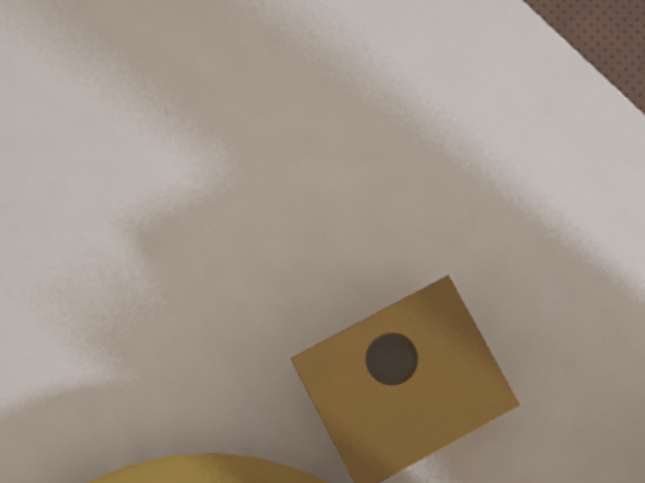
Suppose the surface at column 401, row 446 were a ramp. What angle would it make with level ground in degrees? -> 0
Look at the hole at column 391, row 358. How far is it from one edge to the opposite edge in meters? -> 0.024
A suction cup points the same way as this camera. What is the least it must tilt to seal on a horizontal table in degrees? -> 10
